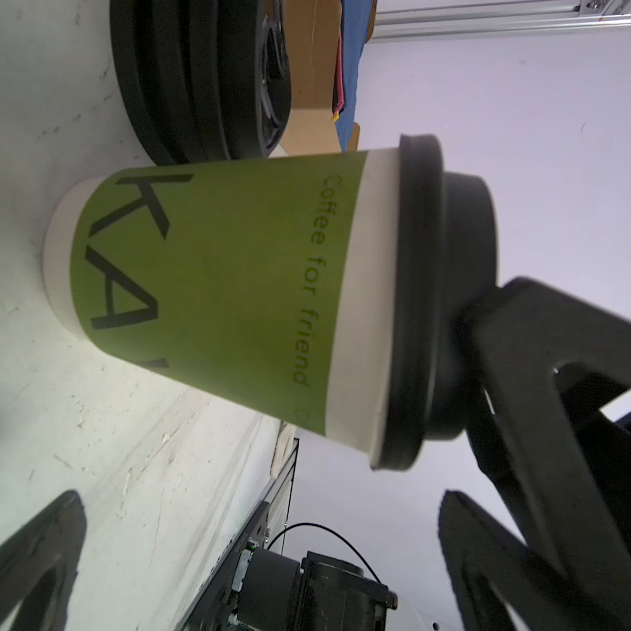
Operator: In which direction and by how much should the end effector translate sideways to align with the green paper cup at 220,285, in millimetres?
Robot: Left by 12 millimetres.
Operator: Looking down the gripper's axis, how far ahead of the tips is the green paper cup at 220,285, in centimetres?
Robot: 1.8 centimetres.
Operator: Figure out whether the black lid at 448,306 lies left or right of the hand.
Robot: Right.
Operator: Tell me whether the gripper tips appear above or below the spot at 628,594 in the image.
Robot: Above.
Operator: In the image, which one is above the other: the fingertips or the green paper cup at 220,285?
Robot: The green paper cup at 220,285.
